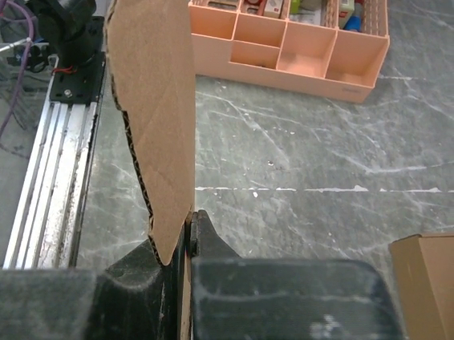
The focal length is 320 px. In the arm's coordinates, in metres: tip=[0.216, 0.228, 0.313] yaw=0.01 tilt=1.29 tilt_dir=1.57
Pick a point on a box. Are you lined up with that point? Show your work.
Box: at (423, 257)
Going straight down, the gripper lands at: (196, 278)
Error right in the image ≈ 0.281 m
Error up in the image ≈ 0.019 m
Image right, in the arm's axes = (cos(yaw), sin(yaw)) = (cos(0.01), sin(0.01)) = (1.000, 0.010)
Image up, in the arm's axes = (-sin(yaw), cos(yaw)) = (-0.010, 1.000)
Move = error right · image right + error up · image up = 0.281 · (1.000, 0.010) + 0.019 · (-0.010, 1.000) = (0.281, 0.022) m
Target = tip + move = (0.216, 0.228) + (0.281, 0.022) = (0.497, 0.250) m
Distance to move = √(0.281² + 0.022²) = 0.282 m
Lined up (within 0.02 m)? 0.282 ≥ 0.02, so no
